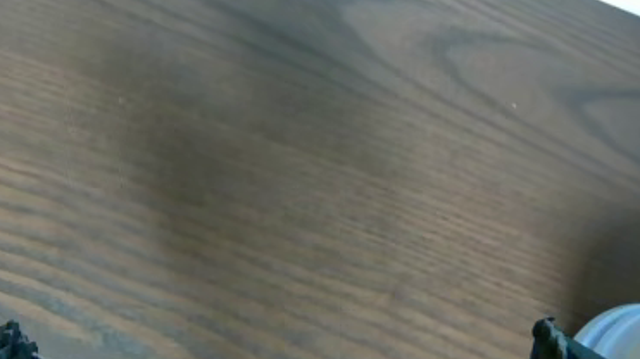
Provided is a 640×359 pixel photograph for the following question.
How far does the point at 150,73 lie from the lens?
1.109 feet

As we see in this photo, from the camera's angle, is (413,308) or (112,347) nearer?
(112,347)

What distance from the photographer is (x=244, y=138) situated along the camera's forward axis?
1.123 feet

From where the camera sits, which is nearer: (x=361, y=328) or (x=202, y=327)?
(x=202, y=327)

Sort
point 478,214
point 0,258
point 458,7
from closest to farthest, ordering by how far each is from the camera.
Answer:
1. point 0,258
2. point 478,214
3. point 458,7

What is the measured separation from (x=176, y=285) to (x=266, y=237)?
0.058 meters

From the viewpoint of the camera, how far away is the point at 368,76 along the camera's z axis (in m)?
0.380

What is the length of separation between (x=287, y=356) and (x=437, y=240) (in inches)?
4.67

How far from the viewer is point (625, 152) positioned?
42.1cm

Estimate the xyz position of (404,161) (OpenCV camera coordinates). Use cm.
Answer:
(5.4, -1.2, 36.8)

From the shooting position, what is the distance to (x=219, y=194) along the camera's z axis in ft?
1.075

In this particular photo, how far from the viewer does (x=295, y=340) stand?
1.032ft

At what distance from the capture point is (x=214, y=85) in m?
0.347

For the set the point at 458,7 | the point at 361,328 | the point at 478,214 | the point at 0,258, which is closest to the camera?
the point at 0,258

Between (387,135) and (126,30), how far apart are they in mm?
179

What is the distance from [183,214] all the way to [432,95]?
0.187 m

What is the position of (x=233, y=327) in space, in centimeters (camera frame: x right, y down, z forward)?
(-4.8, 8.1, 30.7)

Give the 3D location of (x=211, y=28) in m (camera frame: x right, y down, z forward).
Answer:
(-0.071, -0.098, 0.359)

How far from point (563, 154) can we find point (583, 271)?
8.3cm

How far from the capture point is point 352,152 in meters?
0.360

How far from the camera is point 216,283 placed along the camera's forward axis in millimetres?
311

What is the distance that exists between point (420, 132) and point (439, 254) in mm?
82

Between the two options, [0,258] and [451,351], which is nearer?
[0,258]
